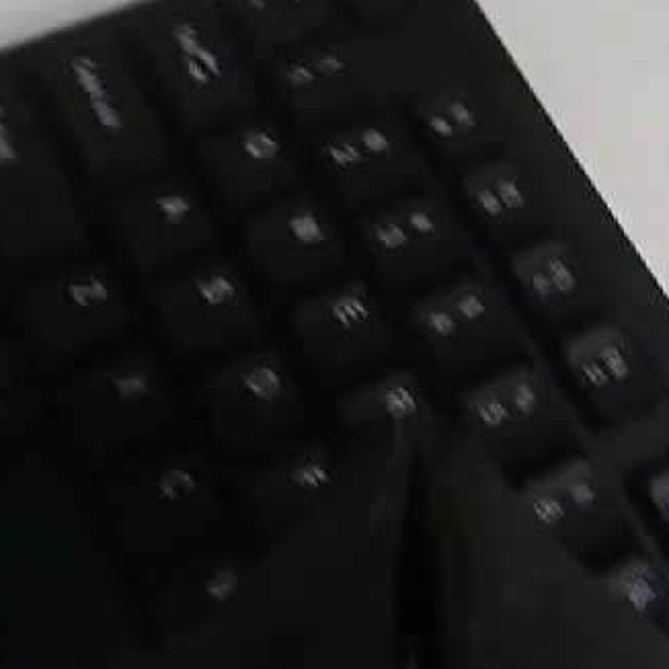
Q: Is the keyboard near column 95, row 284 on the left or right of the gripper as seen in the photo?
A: left
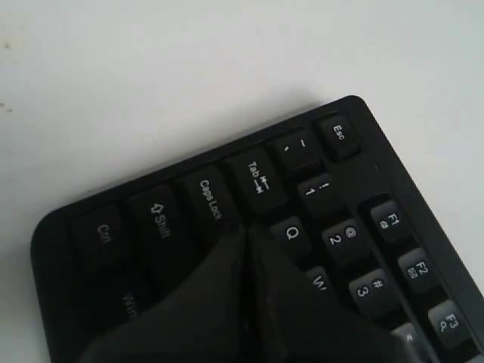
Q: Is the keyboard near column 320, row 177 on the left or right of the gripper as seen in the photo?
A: right
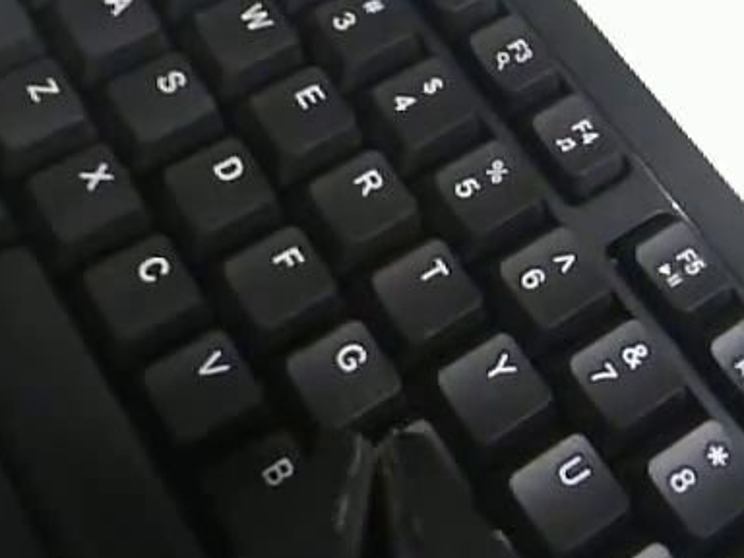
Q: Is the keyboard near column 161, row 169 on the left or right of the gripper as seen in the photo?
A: left
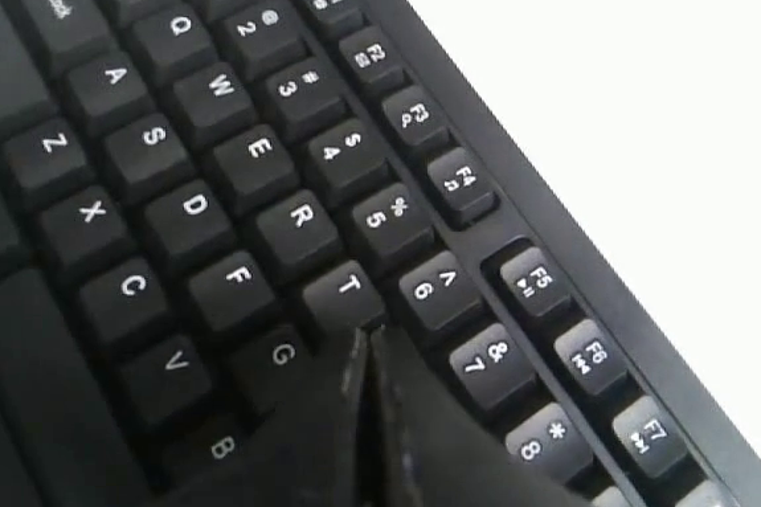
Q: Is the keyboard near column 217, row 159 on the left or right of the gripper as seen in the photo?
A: left
